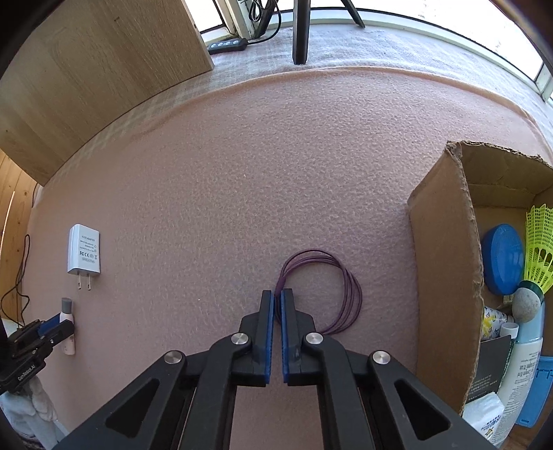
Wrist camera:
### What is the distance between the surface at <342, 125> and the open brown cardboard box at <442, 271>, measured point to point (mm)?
128 millimeters

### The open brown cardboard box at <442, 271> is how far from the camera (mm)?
77 millimeters

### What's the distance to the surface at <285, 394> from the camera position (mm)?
103 millimeters

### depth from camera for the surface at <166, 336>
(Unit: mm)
128 millimeters

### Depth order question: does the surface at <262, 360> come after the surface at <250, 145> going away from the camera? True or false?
false

